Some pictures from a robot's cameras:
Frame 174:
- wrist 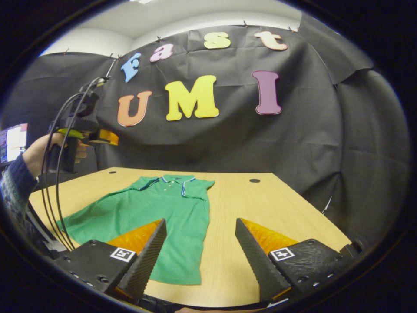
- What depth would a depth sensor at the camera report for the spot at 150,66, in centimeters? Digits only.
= 82.1
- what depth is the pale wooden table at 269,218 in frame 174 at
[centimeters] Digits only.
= 32.3
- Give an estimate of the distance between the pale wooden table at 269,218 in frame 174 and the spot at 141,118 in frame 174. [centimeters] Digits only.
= 97.8
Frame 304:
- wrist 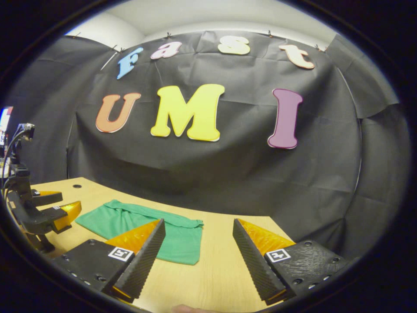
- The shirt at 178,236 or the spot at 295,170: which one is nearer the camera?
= shirt at 178,236
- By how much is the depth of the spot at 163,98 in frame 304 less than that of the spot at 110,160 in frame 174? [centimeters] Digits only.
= 31.4
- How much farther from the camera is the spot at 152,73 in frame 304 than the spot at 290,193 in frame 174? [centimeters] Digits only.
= 20.4
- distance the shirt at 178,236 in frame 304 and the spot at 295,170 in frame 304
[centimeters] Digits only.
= 55.4
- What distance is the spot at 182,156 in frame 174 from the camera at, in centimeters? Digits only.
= 86.6
